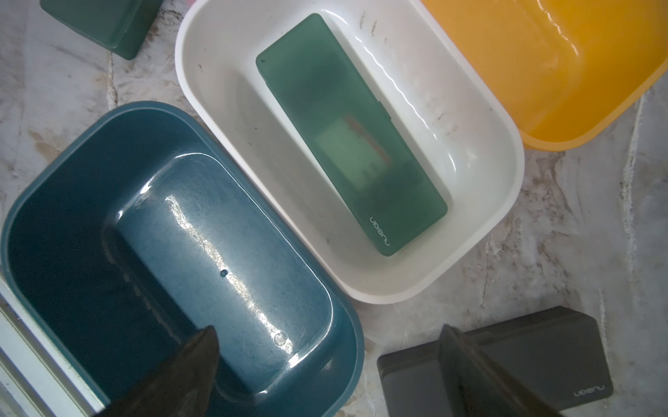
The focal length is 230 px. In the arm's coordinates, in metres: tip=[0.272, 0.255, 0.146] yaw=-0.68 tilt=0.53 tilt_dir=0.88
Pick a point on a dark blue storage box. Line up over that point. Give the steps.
Dark blue storage box: pixel (54, 217)
Where the gripper would land: (329, 294)
Gap right in the image ≈ -0.206 m
Gap up in the image ≈ 0.048 m
Image right, in the arm's axes = (cos(yaw), sin(yaw)) = (cos(-0.68), sin(-0.68)) = (0.778, -0.629)
Image up, in the arm's axes = (-sin(yaw), cos(yaw)) = (0.629, 0.778)
Move = gap right · image right + gap up · image up = -0.206 · (0.778, -0.629) + 0.048 · (0.629, 0.778) = (-0.130, 0.167) m
Goal = tip + move = (0.272, 0.255) + (-0.130, 0.167) = (0.142, 0.422) m
Length of the move = √((-0.130)² + 0.167²) = 0.212 m
Lined up already (within 0.02 m)? 0.212 ≥ 0.02, so no
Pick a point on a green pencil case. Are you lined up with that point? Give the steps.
Green pencil case: pixel (350, 133)
Where the gripper would land: (329, 294)
Gap right in the image ≈ 0.018 m
Gap up in the image ≈ 0.118 m
Image right, in the arm's axes = (cos(yaw), sin(yaw)) = (cos(-0.68), sin(-0.68)) = (0.778, -0.629)
Image up, in the arm's axes = (-sin(yaw), cos(yaw)) = (0.629, 0.778)
Move = gap right · image right + gap up · image up = 0.018 · (0.778, -0.629) + 0.118 · (0.629, 0.778) = (0.088, 0.080) m
Goal = tip + move = (0.272, 0.255) + (0.088, 0.080) = (0.360, 0.335) m
Length of the move = √(0.088² + 0.080²) = 0.119 m
Lined up (within 0.02 m)? 0.119 ≥ 0.02, so no
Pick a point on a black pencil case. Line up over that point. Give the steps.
Black pencil case: pixel (524, 361)
Where the gripper would land: (329, 294)
Gap right in the image ≈ 0.171 m
Gap up in the image ≈ -0.066 m
Image right, in the arm's axes = (cos(yaw), sin(yaw)) = (cos(-0.68), sin(-0.68)) = (0.778, -0.629)
Image up, in the arm's axes = (-sin(yaw), cos(yaw)) = (0.629, 0.778)
Move = gap right · image right + gap up · image up = 0.171 · (0.778, -0.629) + (-0.066) · (0.629, 0.778) = (0.092, -0.159) m
Goal = tip + move = (0.272, 0.255) + (0.092, -0.159) = (0.364, 0.096) m
Length of the move = √(0.092² + (-0.159)²) = 0.184 m
Lined up already (within 0.02 m)? 0.184 ≥ 0.02, so no
